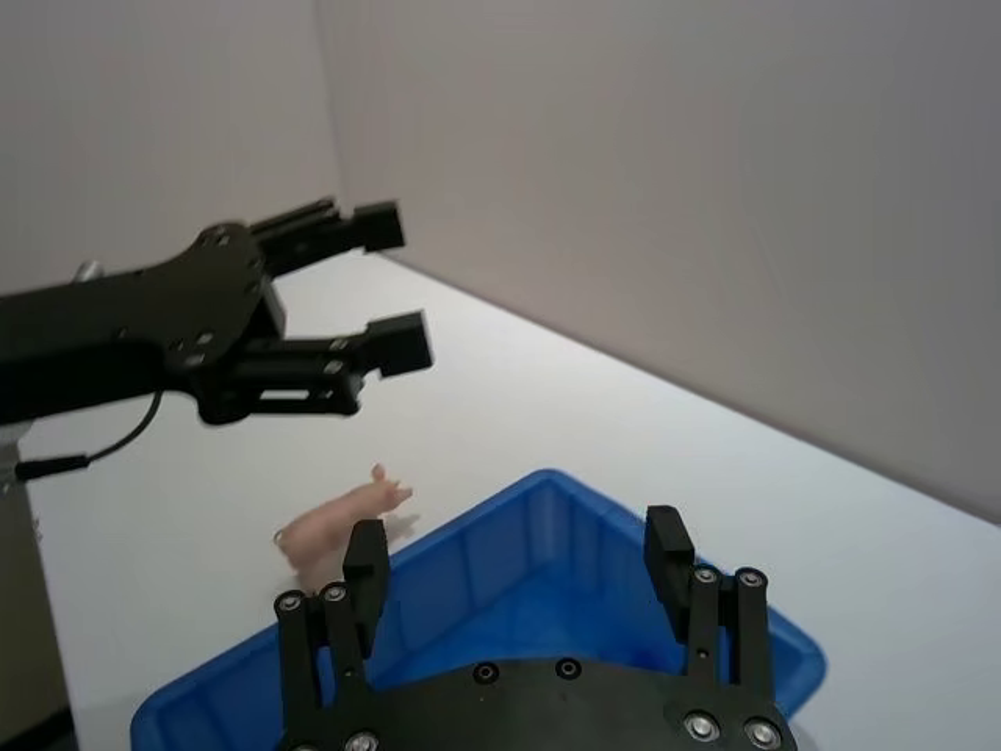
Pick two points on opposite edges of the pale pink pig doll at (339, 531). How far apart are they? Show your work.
Real size ≈ 8.8 cm
Opposite edges: (291, 564), (406, 488)
Size in pixels = √((406 - 291)² + (564 - 488)²) = 138 px
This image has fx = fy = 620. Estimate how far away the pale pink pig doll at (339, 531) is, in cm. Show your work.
Distance from the camera = focal length · real size / size in pixels = 620 · 8.8 / 138 = 39.5 cm
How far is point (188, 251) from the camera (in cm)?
22.4
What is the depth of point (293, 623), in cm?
14.2
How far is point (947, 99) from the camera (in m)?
0.342
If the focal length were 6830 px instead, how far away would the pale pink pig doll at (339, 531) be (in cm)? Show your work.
Distance from the camera = focal length · real size / size in pixels = 6830 · 8.8 / 138 = 435.5 cm
